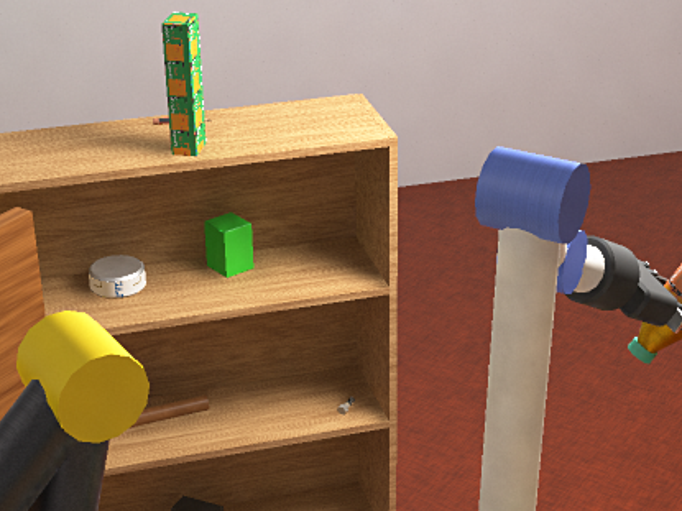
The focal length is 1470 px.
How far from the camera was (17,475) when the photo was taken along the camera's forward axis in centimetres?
95.3

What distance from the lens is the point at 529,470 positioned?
116.7cm

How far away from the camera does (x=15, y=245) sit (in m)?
1.387

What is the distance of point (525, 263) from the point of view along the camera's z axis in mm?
1092

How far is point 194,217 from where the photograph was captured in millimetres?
2331

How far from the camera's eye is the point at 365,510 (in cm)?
256.9

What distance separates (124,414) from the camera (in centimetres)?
98.1

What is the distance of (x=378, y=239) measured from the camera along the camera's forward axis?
228.7 centimetres
